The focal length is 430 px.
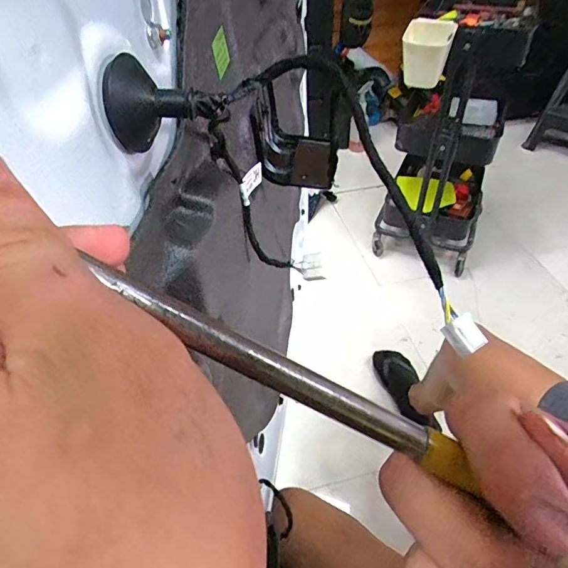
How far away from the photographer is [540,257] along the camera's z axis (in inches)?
62.40

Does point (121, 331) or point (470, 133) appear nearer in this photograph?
point (121, 331)

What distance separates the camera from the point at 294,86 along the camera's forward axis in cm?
65.8

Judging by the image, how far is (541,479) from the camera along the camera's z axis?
104 mm

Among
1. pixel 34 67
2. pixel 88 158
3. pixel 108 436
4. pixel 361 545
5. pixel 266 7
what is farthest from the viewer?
pixel 361 545

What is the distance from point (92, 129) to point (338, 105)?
2185 millimetres

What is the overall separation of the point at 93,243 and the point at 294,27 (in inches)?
23.96

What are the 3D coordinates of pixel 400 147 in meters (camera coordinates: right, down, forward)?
(0.373, -0.439, 1.371)

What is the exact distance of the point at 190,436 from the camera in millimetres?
72

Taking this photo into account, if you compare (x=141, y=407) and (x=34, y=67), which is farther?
(x=34, y=67)

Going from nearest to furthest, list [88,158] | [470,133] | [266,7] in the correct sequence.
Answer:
[88,158] < [266,7] < [470,133]

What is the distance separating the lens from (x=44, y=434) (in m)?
0.059

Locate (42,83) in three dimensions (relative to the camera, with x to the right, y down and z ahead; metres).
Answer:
(-0.089, -0.074, 0.158)

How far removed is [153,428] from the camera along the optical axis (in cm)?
6.8

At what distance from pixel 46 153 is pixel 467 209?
1575mm

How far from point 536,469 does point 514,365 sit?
2.013 ft

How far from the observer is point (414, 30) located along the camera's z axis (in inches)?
44.98

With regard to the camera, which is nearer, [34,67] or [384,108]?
[34,67]

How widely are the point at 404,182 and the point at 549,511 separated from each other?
5.538 feet

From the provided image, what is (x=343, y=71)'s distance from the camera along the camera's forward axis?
2.051 meters

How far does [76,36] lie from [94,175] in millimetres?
57

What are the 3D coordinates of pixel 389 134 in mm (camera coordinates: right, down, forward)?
(594, -845, 2419)

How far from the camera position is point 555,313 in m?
1.252
